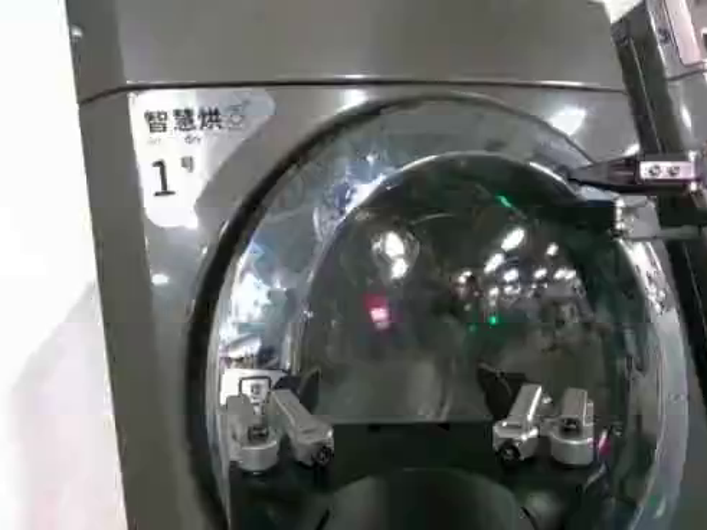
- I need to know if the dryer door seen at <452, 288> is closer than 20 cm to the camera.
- no
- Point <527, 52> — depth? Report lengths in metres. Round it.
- about 0.58 m
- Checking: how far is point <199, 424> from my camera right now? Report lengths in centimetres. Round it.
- about 40 cm
